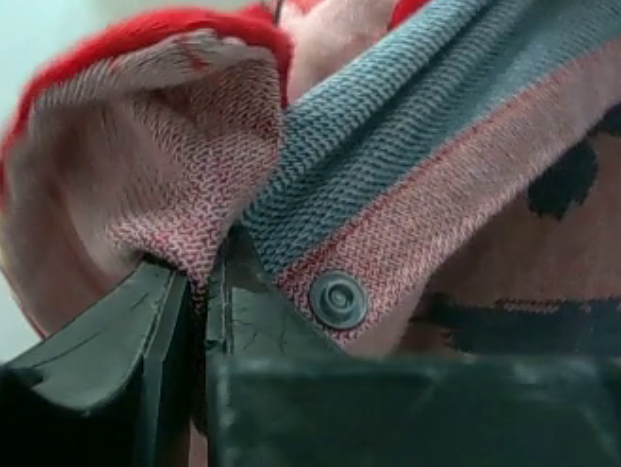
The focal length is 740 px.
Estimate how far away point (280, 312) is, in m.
0.10
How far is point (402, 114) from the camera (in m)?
0.16
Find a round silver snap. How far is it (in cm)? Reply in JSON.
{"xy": [336, 295], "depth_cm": 14.5}
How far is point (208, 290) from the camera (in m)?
0.11
